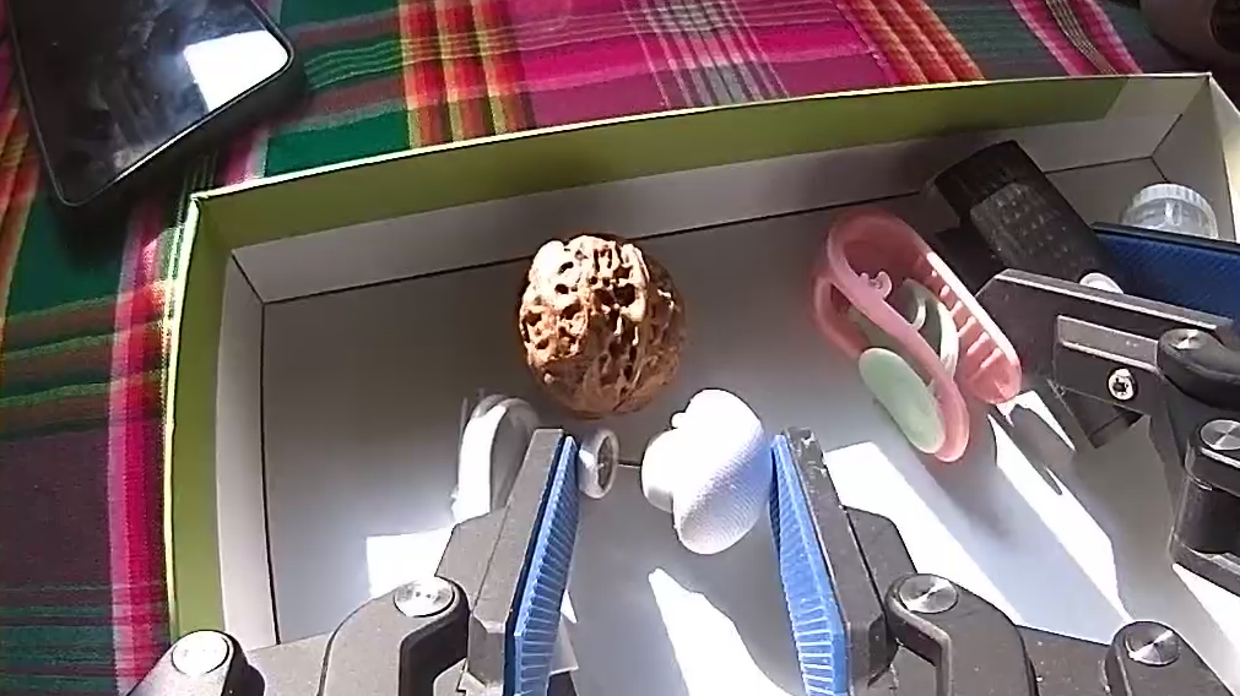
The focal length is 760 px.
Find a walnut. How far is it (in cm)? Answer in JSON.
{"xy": [600, 306], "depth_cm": 11.7}
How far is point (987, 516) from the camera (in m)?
0.130
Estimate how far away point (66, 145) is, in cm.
14.9
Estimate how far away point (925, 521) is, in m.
0.129
